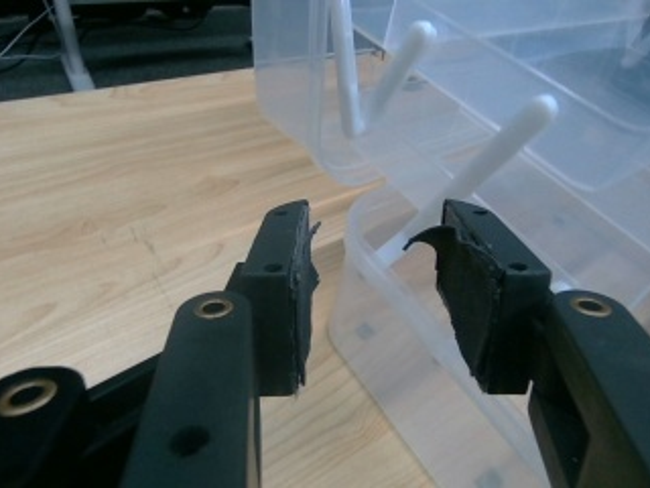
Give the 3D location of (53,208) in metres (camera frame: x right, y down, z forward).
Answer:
(-0.207, -0.027, 0.345)

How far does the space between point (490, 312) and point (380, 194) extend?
0.149 meters

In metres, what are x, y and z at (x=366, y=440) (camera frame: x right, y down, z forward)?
(0.025, 0.117, 0.261)

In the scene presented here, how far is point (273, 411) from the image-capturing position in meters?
0.265

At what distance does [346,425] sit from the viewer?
0.871 ft

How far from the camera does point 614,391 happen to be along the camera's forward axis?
0.180ft

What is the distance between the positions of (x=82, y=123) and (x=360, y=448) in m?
0.375

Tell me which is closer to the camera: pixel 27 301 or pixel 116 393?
pixel 116 393

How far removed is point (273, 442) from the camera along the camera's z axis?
0.830 ft

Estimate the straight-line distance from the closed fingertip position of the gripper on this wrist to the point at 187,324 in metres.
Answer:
0.051

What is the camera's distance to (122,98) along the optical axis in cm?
45.4

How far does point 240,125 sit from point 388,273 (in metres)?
0.301

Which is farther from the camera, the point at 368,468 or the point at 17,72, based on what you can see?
the point at 17,72

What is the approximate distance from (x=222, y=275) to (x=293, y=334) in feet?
0.825

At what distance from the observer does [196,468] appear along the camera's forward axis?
0.154ft

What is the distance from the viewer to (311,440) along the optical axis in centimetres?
25.7

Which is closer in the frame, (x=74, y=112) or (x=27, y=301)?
(x=27, y=301)

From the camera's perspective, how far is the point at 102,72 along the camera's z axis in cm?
168.1

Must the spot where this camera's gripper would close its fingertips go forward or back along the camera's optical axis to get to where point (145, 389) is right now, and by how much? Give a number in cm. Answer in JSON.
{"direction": "back", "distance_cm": 3.6}

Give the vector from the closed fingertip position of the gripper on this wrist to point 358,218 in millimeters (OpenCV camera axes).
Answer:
(8, -9, 128)

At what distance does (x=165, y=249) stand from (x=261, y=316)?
0.275 m

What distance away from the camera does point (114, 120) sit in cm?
42.8

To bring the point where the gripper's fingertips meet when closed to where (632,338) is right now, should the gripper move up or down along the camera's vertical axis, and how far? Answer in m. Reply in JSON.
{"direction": "down", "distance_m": 0.019}

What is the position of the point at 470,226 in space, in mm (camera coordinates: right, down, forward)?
(32, -4, 97)

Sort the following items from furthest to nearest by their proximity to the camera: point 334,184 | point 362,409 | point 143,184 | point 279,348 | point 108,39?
point 108,39
point 334,184
point 143,184
point 362,409
point 279,348

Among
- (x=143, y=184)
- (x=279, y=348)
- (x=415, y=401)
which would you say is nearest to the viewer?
(x=279, y=348)

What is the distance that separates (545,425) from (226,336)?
5.4cm
